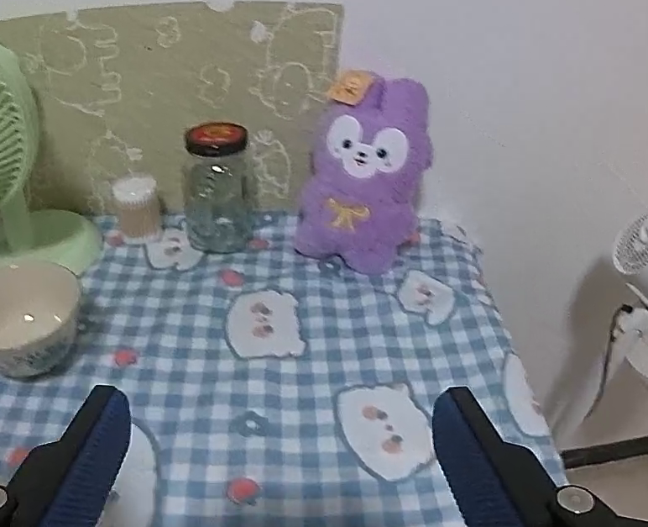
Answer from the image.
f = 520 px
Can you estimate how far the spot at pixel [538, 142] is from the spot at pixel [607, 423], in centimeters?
81.0cm
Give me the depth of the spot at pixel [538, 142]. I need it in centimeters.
65.1cm
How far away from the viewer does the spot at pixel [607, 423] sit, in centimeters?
108.8cm
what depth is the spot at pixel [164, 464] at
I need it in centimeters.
36.5cm
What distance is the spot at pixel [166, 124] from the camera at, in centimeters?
60.3cm
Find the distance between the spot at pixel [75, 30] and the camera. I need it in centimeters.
52.0cm
